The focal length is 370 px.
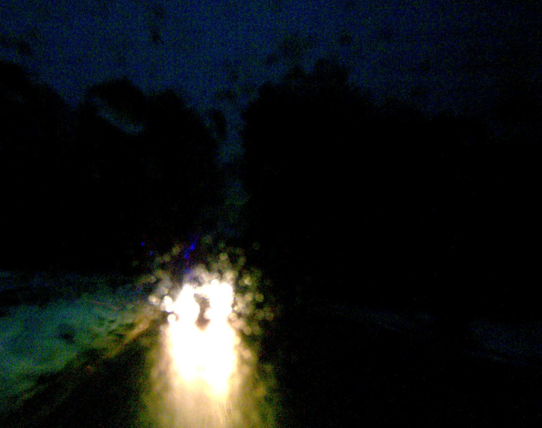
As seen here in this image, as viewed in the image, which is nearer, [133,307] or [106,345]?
[106,345]

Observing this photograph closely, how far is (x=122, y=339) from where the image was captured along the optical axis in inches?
314

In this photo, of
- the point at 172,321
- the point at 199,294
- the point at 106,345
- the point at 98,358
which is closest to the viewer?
the point at 98,358

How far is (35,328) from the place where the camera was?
6202 millimetres

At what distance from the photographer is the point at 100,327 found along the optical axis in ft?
27.1

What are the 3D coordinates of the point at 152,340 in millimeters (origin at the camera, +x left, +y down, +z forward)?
(3122, 3291, 8855)

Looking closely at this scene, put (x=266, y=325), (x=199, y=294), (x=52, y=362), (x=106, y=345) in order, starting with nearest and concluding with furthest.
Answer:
1. (x=52, y=362)
2. (x=106, y=345)
3. (x=266, y=325)
4. (x=199, y=294)

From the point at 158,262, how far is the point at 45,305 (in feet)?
133

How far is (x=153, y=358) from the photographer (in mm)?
6927

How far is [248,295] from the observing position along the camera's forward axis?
30.1 metres

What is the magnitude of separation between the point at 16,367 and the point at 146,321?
7.40m

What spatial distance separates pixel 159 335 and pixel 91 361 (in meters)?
4.07

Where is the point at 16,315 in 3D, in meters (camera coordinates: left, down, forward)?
(5.25, 1.99, 6.41)

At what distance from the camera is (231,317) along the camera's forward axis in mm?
14056

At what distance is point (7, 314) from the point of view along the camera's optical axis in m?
6.24

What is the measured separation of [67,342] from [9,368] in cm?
188

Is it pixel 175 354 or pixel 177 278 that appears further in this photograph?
pixel 177 278

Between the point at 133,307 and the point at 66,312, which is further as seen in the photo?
the point at 133,307

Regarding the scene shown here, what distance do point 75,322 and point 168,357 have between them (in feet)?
8.72

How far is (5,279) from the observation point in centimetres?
1261

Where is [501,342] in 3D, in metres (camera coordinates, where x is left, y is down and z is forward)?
(-9.17, 5.43, 16.79)

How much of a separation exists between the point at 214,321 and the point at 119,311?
3.55m

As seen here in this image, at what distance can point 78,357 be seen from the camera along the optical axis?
5717mm
